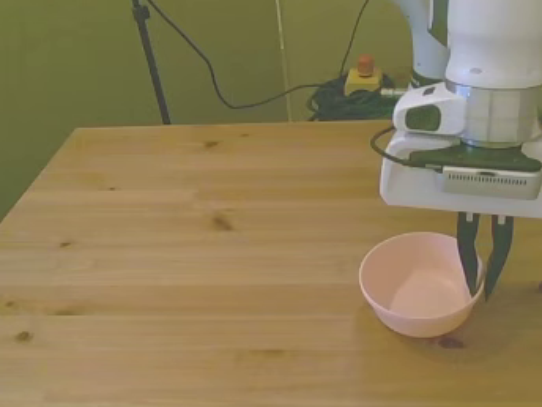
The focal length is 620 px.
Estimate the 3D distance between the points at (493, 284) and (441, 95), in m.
0.194
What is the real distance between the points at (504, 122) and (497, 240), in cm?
13.0
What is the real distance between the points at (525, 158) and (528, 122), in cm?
4.0
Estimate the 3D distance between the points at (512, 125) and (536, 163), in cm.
5.3
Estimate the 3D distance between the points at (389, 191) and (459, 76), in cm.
13.1
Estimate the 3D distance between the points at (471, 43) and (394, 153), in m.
0.123
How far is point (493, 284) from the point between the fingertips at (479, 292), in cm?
2.4
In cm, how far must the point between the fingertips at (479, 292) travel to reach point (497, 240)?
6.8
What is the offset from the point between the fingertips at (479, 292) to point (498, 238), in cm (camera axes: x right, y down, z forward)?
1.0, -5.8, -3.8
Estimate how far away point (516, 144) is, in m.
0.520
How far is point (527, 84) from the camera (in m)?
0.503
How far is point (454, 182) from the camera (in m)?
0.566
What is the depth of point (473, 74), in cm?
50.6
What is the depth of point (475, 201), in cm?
56.8
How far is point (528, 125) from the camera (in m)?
0.517
